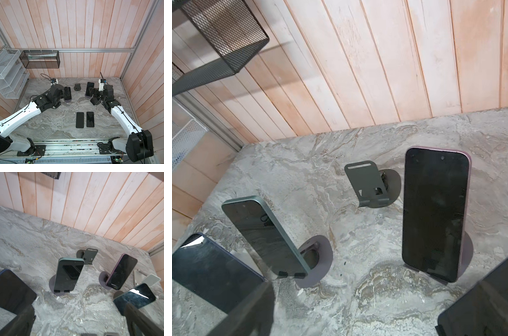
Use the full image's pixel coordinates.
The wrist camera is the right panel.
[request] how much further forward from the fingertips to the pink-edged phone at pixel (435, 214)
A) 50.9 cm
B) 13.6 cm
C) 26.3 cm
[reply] B) 13.6 cm
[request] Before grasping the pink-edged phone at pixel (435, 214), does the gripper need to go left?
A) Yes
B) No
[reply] B) No
